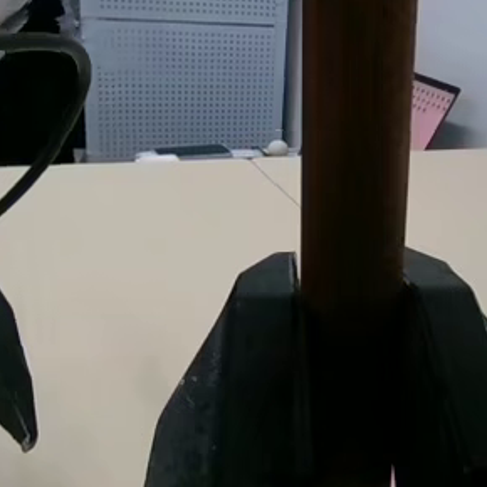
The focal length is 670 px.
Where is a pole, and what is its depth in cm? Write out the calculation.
Pixel: (361, 62)
Edges: (303, 211), (405, 211)
Apparent size = 405 - 303 = 102 px
Actual size ≈ 1.1 cm
Depth = focal length · actual size / apparent size = 670 · 1.1 / 102 = 7.2 cm
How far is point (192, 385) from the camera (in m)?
0.067
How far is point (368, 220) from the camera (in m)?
0.072
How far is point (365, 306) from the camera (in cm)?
7.5
